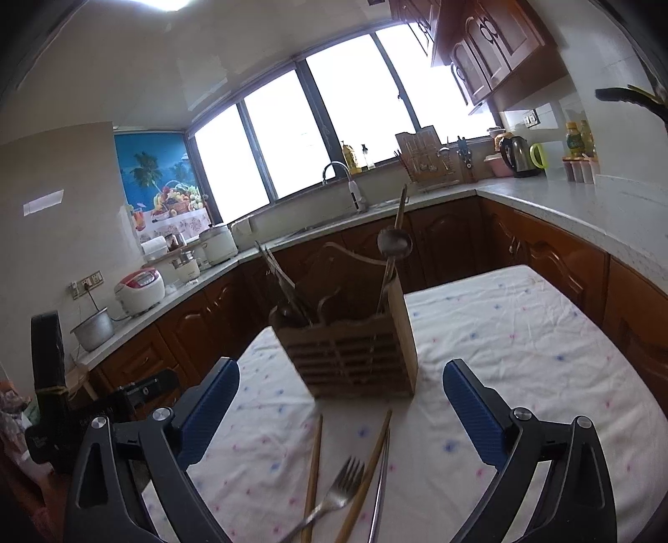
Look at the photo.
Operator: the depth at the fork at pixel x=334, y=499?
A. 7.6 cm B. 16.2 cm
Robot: B
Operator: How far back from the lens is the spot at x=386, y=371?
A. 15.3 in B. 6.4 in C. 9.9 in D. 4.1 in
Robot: C
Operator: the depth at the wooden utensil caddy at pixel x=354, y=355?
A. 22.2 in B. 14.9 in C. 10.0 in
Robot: C
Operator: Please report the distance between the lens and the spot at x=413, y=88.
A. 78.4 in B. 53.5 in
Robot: B
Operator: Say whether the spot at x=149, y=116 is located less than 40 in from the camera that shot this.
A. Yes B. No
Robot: B
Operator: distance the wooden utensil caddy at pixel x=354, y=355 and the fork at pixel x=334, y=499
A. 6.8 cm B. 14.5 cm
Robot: B
